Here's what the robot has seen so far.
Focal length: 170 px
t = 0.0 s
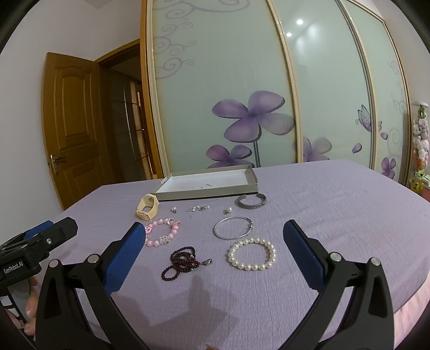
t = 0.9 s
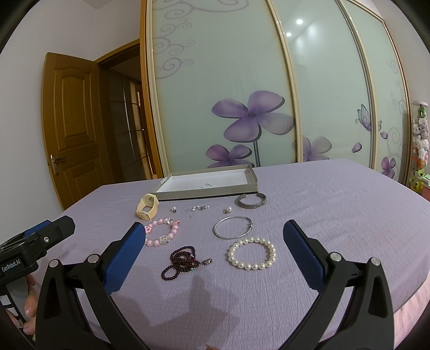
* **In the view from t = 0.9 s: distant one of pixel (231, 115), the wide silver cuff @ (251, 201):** Pixel (231, 115).
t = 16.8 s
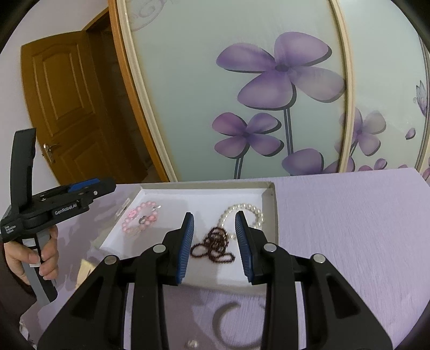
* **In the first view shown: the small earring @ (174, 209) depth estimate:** 0.376 meters.
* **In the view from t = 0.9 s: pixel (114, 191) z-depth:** 0.579 meters.
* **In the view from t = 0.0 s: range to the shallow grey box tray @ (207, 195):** 0.424 meters.
